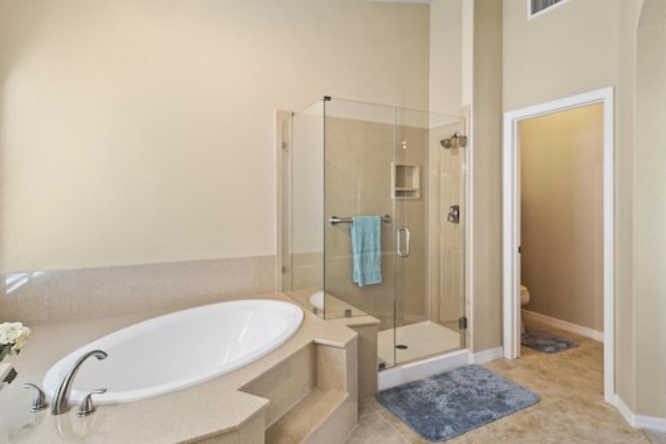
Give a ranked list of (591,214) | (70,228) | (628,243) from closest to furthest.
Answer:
(628,243), (70,228), (591,214)

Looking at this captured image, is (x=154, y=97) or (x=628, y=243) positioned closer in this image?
(x=628, y=243)

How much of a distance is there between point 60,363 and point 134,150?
1450mm

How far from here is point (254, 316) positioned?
2.85 m

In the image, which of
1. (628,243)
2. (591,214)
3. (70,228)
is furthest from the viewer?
(591,214)

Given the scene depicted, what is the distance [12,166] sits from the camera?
2539 mm

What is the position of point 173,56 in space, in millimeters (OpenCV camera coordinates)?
(-1149, -1199, 2836)

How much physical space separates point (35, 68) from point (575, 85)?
3.52 m

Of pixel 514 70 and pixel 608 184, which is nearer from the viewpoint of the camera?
pixel 608 184

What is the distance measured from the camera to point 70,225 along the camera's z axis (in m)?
2.66

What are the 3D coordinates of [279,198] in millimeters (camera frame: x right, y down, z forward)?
(-428, -195, 3176)

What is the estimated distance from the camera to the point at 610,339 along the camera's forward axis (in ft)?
7.93

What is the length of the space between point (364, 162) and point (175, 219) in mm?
1464

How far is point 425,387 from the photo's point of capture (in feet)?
8.80

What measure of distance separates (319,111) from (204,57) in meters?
0.94

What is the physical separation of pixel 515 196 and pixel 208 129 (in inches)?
95.4

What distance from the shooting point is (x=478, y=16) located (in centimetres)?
295

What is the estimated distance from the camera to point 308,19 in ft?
10.5

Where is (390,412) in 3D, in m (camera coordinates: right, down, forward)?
(0.35, 1.14, 2.40)

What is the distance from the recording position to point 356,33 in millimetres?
3362

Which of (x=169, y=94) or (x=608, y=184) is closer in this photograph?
(x=608, y=184)

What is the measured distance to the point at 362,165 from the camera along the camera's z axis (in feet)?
10.0

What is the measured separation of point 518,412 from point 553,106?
79.8 inches
